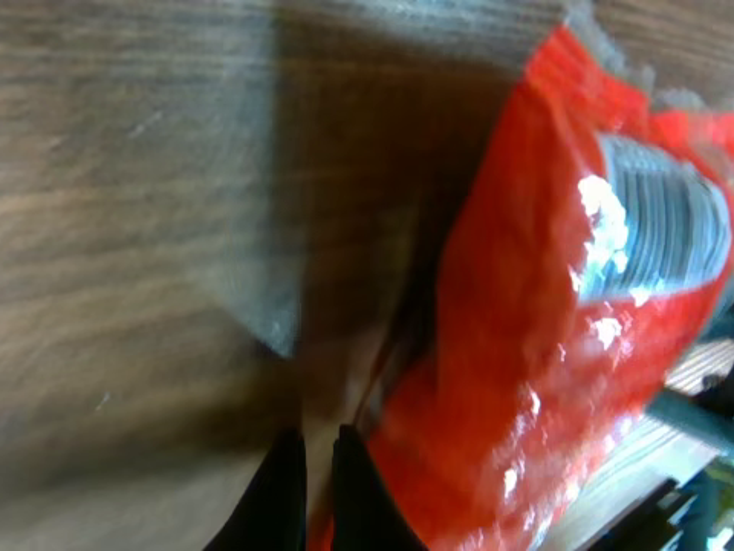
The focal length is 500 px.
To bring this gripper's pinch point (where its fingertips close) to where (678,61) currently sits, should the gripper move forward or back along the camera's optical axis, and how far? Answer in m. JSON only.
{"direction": "forward", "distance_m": 0.029}

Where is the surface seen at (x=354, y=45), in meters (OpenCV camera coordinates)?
(-0.002, -0.031, 0.068)

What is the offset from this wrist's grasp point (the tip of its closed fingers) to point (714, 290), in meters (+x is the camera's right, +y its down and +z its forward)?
(0.073, -0.031, 0.002)

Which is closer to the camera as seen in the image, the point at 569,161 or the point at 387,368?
the point at 569,161

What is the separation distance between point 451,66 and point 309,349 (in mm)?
53

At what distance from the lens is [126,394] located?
7.0cm

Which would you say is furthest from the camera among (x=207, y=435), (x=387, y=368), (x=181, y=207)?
(x=387, y=368)

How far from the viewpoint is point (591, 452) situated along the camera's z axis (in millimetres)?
90

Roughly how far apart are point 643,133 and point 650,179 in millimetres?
16

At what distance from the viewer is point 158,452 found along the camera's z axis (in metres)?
0.079

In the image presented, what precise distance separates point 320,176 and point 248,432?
49 millimetres

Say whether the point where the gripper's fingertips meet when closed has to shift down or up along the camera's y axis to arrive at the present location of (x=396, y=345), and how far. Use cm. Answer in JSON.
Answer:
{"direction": "up", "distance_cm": 1.9}

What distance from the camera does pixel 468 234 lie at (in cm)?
8.0

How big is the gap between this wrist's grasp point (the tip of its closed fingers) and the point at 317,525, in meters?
0.037

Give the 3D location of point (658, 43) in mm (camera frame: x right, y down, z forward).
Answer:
(64, -51, 115)

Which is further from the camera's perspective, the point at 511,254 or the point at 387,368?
the point at 387,368

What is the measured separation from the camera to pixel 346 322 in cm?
9.3

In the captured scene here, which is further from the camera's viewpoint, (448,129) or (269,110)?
(448,129)

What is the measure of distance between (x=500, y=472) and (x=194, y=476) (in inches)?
2.07

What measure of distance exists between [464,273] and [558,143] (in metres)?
0.023

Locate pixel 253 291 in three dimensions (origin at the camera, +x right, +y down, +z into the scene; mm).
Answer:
(-18, 2, 76)

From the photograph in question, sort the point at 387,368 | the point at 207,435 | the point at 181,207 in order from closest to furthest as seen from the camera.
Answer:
the point at 181,207
the point at 207,435
the point at 387,368

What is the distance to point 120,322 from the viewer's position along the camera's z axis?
0.064 metres

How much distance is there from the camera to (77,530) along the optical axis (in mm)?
75

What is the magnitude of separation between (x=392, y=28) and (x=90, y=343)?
2.36 inches

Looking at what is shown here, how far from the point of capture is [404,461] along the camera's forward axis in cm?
8.7

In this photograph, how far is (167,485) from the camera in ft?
0.273
